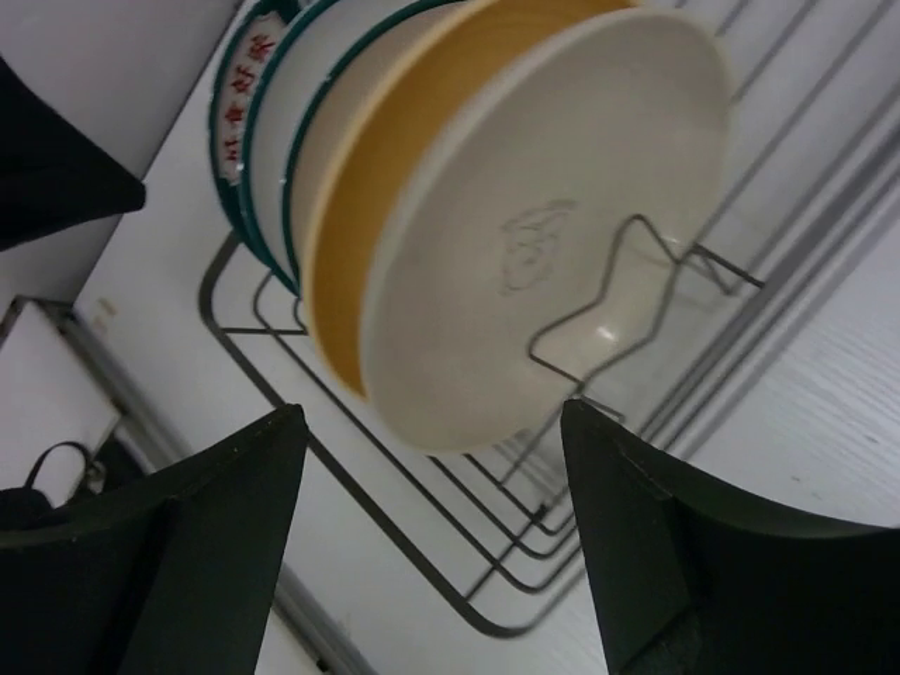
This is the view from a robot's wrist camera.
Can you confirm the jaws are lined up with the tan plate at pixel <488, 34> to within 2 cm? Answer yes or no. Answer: No
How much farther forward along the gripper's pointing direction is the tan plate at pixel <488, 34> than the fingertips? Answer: About 10.1 cm
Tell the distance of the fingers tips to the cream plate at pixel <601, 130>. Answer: About 12.2 cm
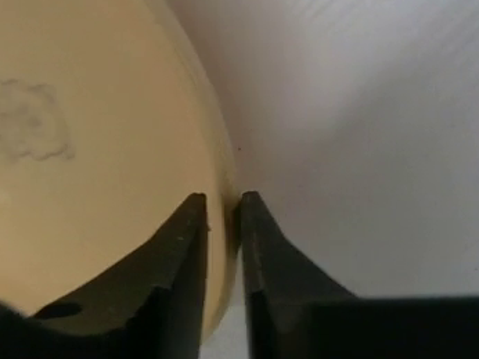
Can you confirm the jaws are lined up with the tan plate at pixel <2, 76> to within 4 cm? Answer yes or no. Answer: No
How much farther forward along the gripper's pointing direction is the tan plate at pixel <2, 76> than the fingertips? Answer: About 5.6 cm
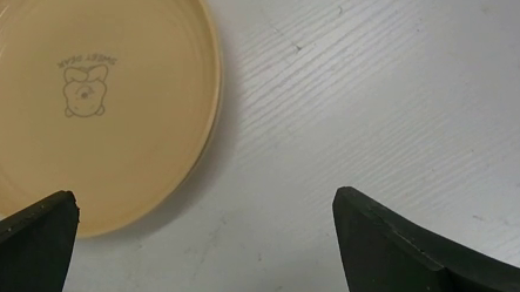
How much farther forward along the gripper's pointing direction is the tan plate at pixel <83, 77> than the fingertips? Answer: About 15.3 cm
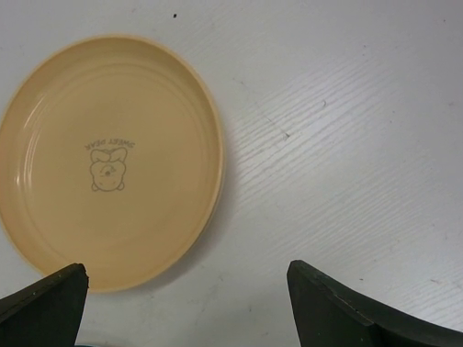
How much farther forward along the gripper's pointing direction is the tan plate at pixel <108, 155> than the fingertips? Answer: About 15.1 cm
